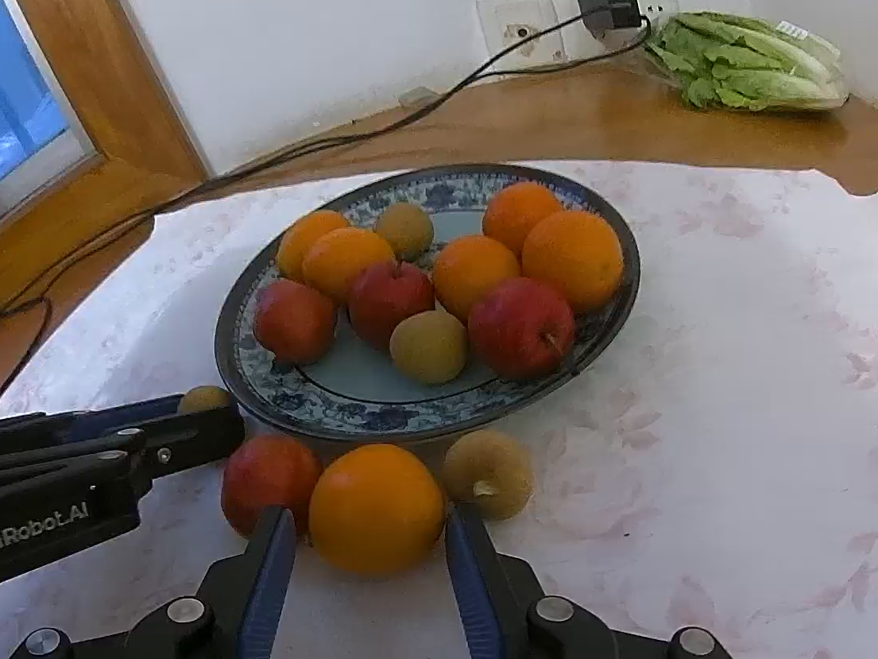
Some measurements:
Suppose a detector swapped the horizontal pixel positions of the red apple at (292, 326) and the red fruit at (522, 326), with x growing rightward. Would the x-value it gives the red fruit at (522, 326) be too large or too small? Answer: too small
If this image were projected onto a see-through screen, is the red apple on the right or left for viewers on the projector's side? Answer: left
